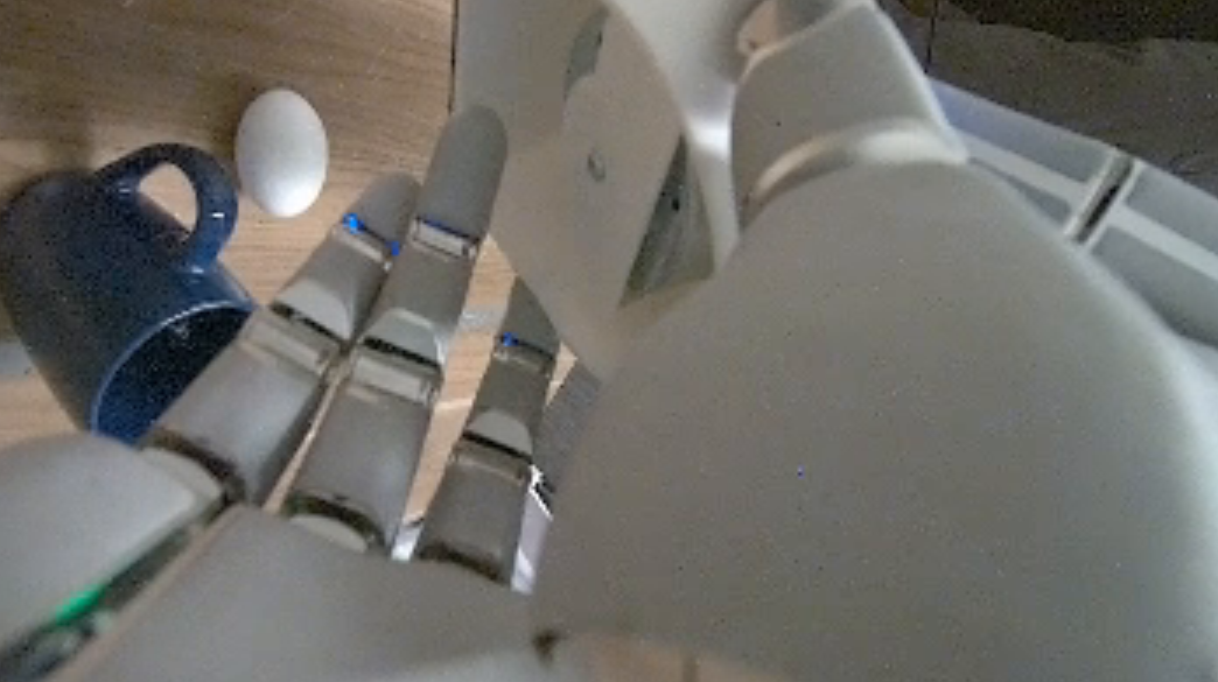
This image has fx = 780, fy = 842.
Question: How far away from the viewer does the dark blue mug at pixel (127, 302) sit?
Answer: 28.9 cm

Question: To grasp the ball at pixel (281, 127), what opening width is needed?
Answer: 4.3 cm

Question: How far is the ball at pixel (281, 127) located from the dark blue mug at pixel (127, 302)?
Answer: 12.7 cm

